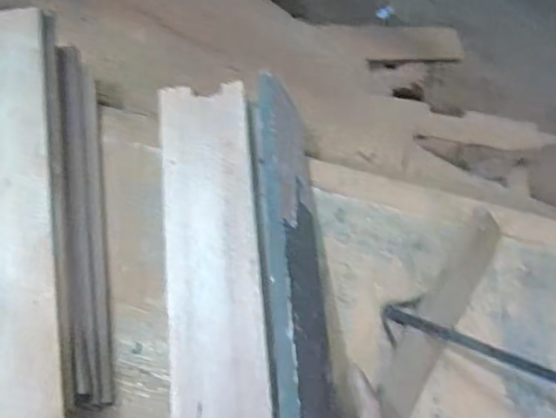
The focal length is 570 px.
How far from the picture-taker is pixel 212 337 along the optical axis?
623 millimetres

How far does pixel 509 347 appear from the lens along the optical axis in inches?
27.32

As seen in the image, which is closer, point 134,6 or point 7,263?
point 7,263

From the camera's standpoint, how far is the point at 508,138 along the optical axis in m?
1.020

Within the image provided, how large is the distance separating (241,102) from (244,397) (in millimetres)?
340

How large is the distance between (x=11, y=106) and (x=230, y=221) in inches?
10.82

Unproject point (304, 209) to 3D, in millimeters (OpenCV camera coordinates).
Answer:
(31, 1, 667)

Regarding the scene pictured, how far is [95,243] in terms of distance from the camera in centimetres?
69.9

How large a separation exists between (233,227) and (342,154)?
33.8 cm

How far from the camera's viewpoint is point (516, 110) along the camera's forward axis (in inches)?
67.46

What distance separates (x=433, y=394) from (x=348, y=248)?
0.199m

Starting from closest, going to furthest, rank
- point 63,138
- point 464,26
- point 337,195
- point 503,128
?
1. point 63,138
2. point 337,195
3. point 503,128
4. point 464,26

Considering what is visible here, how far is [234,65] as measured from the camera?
94.9 centimetres

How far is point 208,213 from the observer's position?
25.85 inches

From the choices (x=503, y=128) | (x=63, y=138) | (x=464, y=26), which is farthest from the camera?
(x=464, y=26)

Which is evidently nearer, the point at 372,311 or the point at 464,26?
the point at 372,311

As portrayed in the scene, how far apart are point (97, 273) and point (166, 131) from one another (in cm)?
19.2

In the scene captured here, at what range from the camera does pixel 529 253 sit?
28.67 inches

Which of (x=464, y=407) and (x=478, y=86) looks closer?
(x=464, y=407)

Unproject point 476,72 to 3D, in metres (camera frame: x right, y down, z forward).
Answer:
(0.598, -0.412, 1.728)

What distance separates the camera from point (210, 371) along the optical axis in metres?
0.614

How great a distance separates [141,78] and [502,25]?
121.4 centimetres

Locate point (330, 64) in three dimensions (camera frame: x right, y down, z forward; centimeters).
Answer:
(9.3, -25.6, 100.4)
